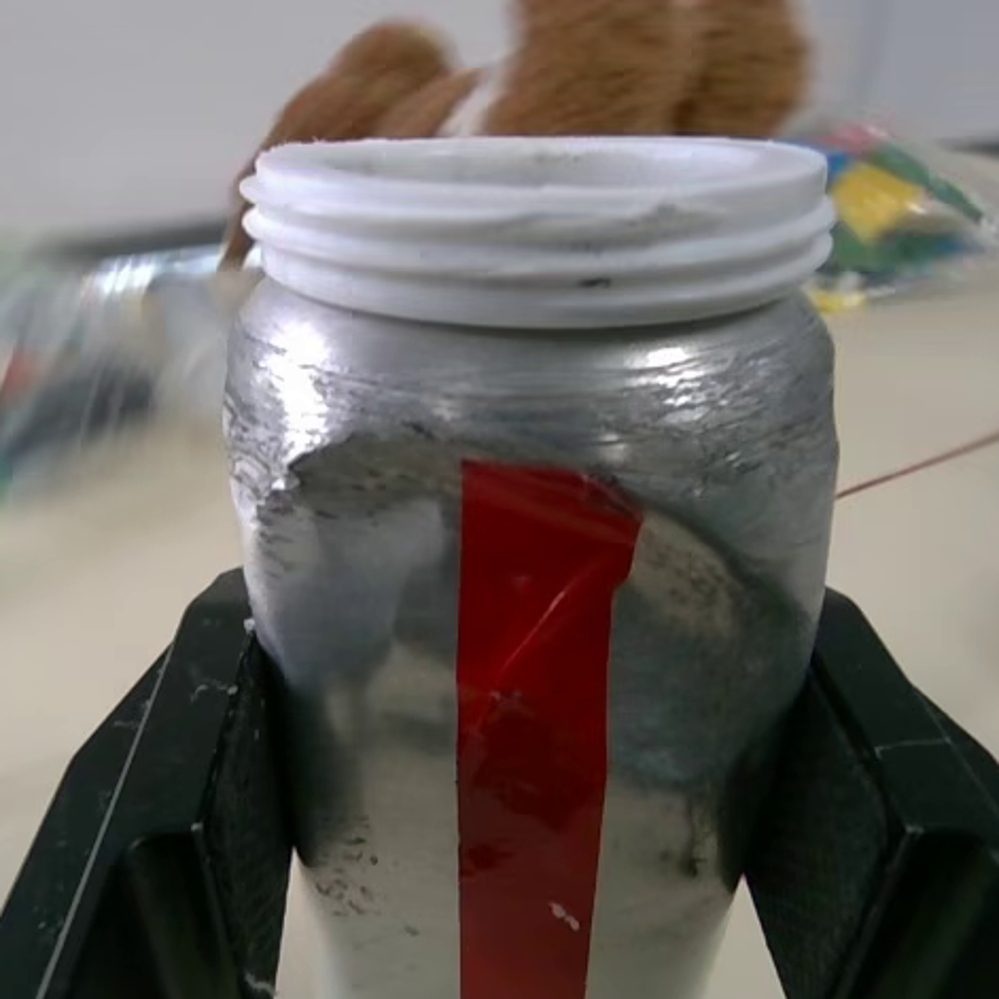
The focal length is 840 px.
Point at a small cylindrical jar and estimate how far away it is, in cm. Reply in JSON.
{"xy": [531, 423], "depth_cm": 5.5}
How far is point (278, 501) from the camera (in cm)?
6.2
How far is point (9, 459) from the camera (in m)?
0.277
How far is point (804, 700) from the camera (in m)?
0.069
